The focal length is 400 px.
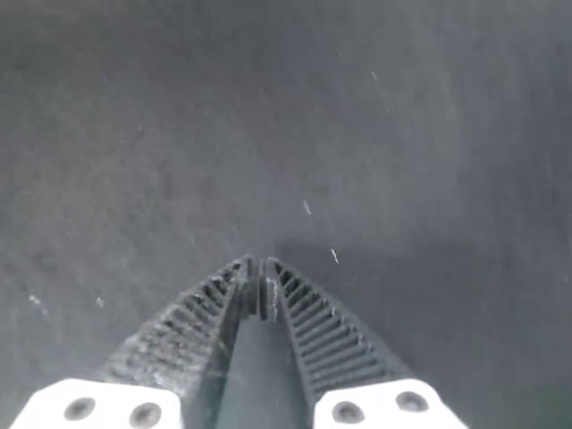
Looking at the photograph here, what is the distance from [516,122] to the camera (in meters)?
0.138

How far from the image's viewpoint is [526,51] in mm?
139

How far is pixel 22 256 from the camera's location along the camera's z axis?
14.1cm

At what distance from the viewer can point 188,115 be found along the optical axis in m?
0.142

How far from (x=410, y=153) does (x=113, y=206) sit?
0.340ft

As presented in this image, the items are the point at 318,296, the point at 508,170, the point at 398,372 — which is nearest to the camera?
the point at 398,372

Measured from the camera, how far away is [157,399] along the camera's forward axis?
7.4 cm

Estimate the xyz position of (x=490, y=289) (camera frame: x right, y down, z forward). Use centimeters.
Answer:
(6.9, 2.6, 13.4)

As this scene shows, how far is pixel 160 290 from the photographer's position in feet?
0.452

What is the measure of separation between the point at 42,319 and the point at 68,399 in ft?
0.256

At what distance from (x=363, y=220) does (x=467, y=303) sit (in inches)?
1.71

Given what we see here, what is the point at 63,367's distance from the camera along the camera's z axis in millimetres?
137

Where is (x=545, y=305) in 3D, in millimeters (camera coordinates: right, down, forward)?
(87, 32, 133)

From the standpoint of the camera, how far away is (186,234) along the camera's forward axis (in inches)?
5.49

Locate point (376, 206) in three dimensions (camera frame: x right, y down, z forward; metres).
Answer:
(0.033, -0.001, 0.138)

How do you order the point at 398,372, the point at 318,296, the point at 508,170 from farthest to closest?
the point at 508,170 → the point at 318,296 → the point at 398,372

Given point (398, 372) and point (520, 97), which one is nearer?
point (398, 372)

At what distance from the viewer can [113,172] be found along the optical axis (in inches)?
5.59

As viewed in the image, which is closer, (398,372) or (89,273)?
(398,372)

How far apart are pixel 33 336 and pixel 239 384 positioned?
2.84 inches

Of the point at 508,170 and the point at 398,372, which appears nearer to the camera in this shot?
the point at 398,372

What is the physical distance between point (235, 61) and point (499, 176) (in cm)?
9.9

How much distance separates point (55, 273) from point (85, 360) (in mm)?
31
